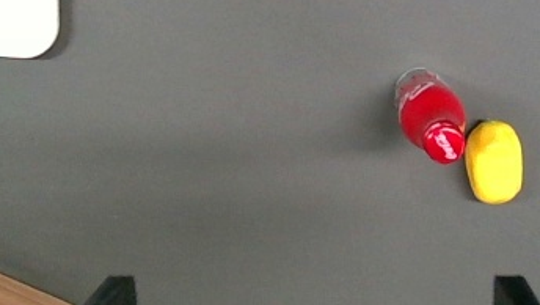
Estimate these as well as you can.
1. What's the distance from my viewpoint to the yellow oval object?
~54.9 cm
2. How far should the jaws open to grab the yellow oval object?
~5.1 cm
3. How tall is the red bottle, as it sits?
~18.5 cm
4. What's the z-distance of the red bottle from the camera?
~43.8 cm
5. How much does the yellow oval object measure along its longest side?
~7.7 cm
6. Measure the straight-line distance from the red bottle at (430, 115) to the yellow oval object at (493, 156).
~13.9 cm
